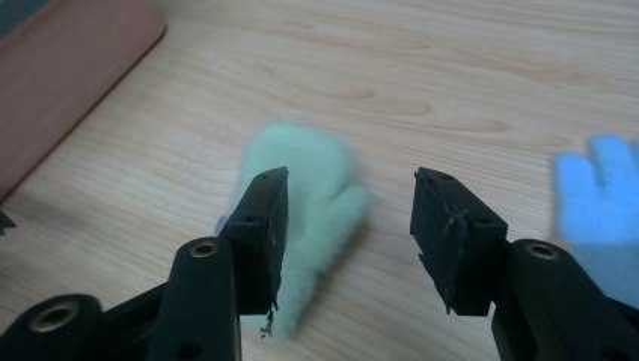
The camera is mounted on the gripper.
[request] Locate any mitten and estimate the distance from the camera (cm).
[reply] (x=317, y=197), 17.5 cm
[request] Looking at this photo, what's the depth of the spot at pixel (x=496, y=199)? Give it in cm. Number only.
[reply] 19.0
